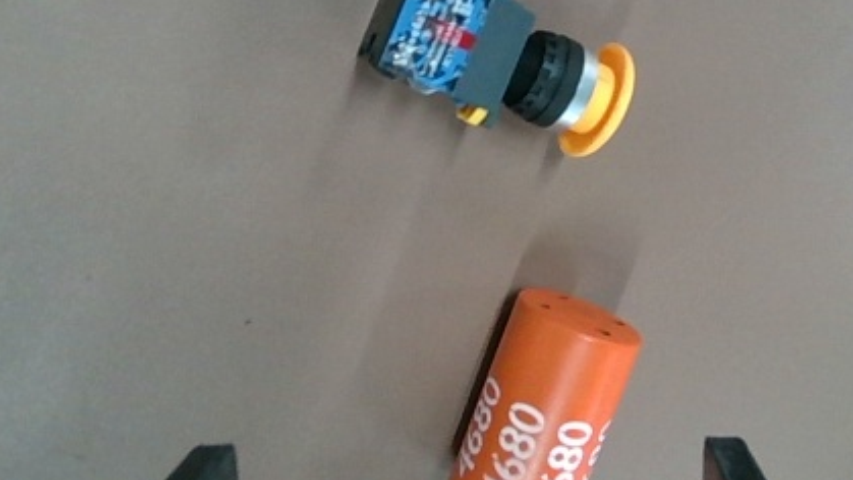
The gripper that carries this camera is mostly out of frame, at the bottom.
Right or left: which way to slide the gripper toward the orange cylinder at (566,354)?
Hmm, right.
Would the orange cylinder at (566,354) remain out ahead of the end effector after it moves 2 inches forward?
yes
